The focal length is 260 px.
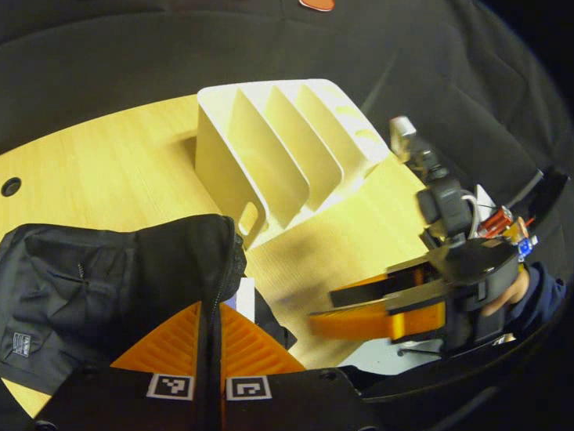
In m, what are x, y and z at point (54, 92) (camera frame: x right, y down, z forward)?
(-0.470, -0.318, 0.299)

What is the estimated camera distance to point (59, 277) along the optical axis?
0.722 feet

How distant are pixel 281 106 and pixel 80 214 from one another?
456 mm

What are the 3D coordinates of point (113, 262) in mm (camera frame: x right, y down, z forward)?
(-224, 74, 269)

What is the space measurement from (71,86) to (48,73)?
0.259 feet

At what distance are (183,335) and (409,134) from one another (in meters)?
0.270

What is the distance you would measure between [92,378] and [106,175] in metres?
0.496

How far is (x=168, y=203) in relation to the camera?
42.7cm

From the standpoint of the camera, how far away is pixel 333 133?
498 millimetres

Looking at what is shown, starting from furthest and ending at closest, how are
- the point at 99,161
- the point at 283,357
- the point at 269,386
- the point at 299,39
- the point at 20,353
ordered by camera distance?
1. the point at 299,39
2. the point at 99,161
3. the point at 20,353
4. the point at 283,357
5. the point at 269,386

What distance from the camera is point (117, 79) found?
40.7 cm

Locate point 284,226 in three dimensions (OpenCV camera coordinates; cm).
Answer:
(-0.4, 2.4, 48.0)

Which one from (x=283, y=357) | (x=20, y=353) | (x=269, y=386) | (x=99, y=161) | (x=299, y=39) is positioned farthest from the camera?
(x=299, y=39)

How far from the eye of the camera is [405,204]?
2.246 ft

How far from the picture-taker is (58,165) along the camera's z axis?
0.368 meters

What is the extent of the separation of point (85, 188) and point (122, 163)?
0.341ft

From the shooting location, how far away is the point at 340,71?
0.750 metres

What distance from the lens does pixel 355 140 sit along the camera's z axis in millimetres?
484

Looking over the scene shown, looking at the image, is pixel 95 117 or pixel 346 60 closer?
pixel 95 117

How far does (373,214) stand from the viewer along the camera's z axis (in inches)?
23.93

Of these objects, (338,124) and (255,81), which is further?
(255,81)

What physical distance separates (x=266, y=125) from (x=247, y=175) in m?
0.120

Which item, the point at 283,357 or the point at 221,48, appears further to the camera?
the point at 221,48
